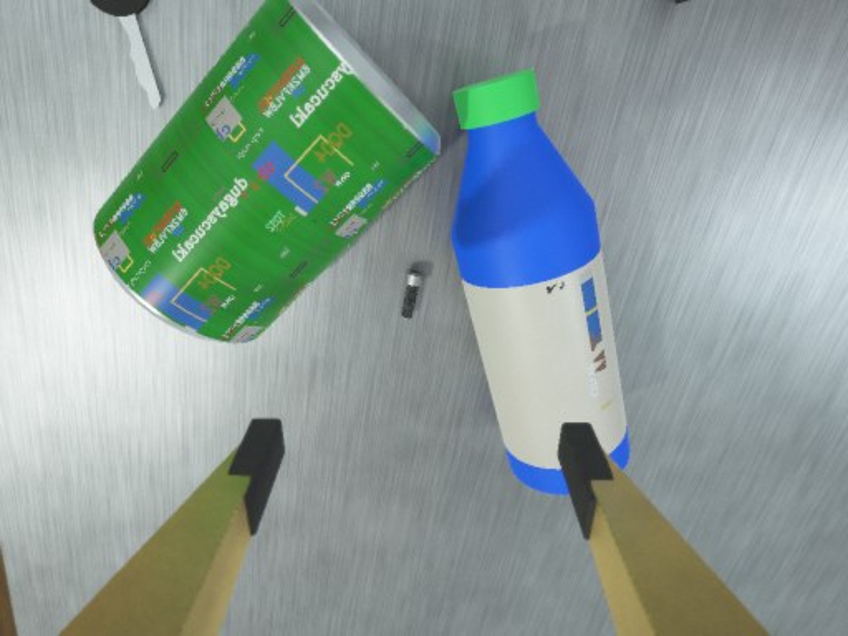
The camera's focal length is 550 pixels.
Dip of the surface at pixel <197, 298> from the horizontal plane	15 degrees
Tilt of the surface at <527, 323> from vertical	71 degrees
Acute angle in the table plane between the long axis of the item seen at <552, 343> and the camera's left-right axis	75 degrees
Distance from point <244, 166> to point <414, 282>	0.103 meters
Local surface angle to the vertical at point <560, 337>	86 degrees
